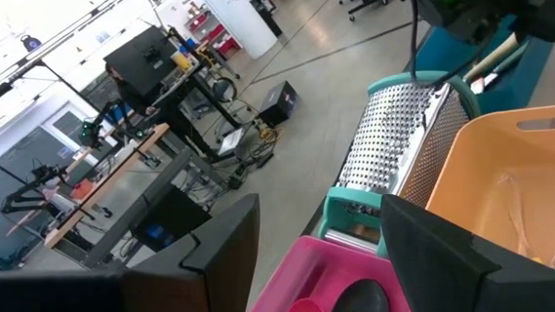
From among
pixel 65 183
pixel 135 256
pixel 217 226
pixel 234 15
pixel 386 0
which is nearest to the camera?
pixel 217 226

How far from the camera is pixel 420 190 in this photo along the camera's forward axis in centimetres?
35.8

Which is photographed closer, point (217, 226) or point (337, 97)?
point (217, 226)

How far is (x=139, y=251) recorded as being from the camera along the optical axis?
3.048m

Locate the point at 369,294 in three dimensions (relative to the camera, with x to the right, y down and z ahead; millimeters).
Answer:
(105, 158, 356)

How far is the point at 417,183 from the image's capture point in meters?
0.357

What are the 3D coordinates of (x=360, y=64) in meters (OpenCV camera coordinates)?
(0.805, -0.884, 3.011)

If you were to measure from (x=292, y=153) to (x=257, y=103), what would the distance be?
1617 mm

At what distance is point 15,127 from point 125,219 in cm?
234.5

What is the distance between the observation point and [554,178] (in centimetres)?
31.2

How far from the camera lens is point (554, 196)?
0.992ft

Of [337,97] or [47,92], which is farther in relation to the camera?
[47,92]

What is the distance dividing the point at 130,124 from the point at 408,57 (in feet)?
7.901

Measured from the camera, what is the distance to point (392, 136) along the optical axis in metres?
0.388

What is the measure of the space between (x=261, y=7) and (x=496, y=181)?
5.746m

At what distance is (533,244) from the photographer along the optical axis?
0.287 meters

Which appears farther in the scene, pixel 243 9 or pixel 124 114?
pixel 243 9

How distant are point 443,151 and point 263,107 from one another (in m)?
3.019

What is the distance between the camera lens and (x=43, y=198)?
2.450m

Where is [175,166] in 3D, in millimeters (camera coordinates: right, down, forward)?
(-880, 88, 2769)

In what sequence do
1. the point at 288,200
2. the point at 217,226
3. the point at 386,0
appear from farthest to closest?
the point at 386,0
the point at 288,200
the point at 217,226

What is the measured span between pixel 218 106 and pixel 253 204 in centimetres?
331.3

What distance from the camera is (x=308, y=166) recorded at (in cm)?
239.0
